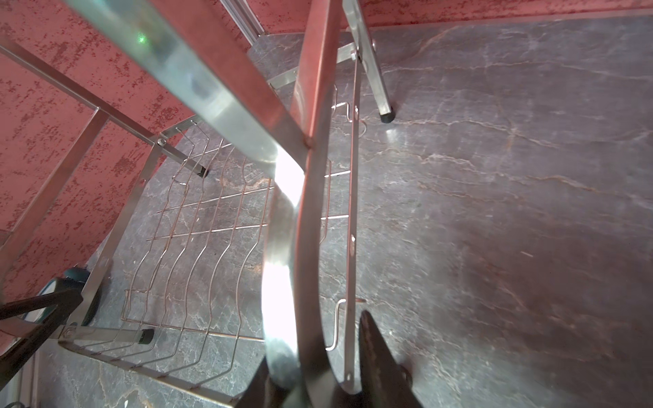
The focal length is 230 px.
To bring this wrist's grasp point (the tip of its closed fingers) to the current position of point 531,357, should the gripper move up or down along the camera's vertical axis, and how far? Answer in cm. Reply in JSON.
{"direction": "down", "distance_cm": 3.7}

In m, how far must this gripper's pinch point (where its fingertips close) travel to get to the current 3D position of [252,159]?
0.07

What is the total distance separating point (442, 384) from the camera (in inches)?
5.81

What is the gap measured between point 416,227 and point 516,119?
121 mm

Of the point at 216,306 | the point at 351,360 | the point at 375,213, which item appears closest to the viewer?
the point at 351,360

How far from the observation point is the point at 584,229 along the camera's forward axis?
5.79 inches

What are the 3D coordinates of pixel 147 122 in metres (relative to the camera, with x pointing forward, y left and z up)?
(0.494, 0.377, 0.153)

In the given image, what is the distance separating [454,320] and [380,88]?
0.20 meters

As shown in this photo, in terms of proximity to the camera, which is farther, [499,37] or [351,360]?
[499,37]

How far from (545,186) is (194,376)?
351mm

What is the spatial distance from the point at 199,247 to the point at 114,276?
205mm

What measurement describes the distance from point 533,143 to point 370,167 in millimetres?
131

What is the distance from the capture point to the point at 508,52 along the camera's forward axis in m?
0.23

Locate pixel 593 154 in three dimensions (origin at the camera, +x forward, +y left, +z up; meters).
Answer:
(0.161, -0.190, 0.028)

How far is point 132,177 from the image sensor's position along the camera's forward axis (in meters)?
0.51

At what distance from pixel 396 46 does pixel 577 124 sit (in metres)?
0.21

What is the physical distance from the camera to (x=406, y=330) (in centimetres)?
16.9

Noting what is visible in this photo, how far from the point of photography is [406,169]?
8.77 inches

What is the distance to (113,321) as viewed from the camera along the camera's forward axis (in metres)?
0.34

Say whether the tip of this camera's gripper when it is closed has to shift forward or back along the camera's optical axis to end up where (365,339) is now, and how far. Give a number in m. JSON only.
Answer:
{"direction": "back", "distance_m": 0.020}

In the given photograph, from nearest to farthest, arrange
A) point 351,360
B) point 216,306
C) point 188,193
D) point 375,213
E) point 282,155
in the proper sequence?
point 282,155 → point 351,360 → point 375,213 → point 216,306 → point 188,193

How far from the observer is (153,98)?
48.8cm

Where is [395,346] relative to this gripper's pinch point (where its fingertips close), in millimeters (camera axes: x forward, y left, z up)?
(74, -54, -51)

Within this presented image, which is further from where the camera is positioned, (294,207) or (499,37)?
(499,37)

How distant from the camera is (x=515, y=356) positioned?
0.14 m

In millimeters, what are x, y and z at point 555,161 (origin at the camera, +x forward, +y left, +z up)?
(170, -172, 25)

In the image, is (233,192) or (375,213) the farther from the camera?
(233,192)
